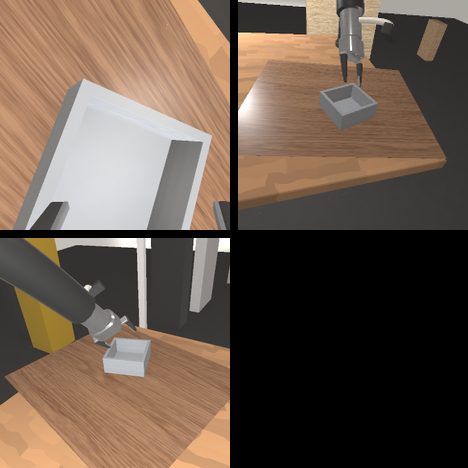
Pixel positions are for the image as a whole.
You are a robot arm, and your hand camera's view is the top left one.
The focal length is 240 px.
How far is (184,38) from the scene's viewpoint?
0.23 metres

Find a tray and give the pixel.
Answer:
[116,188]

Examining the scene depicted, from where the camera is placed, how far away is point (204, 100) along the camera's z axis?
0.24 m

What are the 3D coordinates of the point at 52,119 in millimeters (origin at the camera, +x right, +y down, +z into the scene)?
(-43, 3, 188)

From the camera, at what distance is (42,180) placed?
0.468 feet

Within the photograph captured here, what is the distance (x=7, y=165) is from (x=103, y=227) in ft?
0.28

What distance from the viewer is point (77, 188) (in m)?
0.19

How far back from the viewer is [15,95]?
0.594 ft

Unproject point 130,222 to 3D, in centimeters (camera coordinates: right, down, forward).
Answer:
(1.4, 9.0, 20.2)

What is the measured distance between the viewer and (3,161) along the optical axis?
17.7cm

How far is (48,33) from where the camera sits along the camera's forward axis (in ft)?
0.63

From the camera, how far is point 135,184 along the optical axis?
8.08 inches
